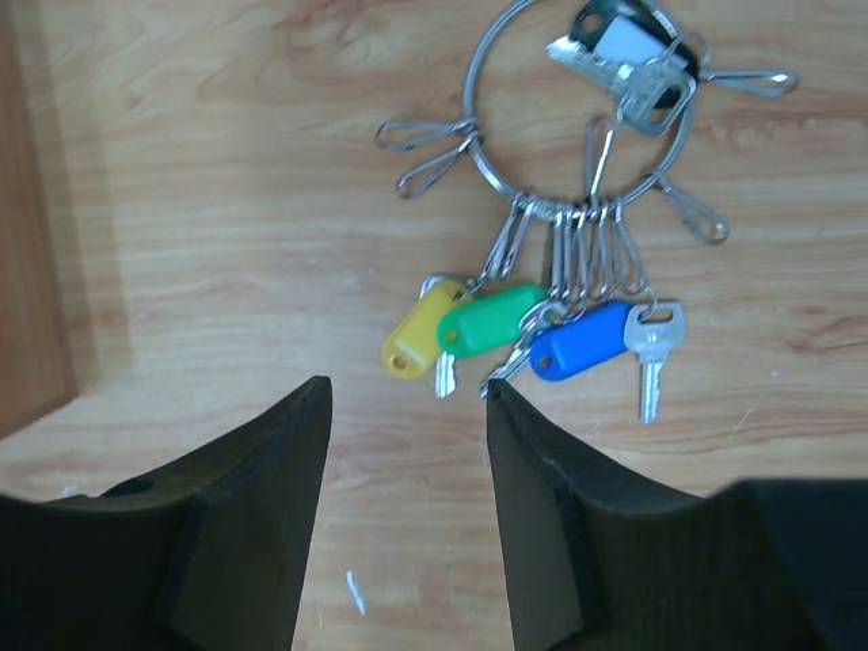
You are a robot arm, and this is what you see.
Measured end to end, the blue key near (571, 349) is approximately 0.041 m.
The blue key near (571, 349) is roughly 0.020 m across.
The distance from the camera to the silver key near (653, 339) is 0.214 m.
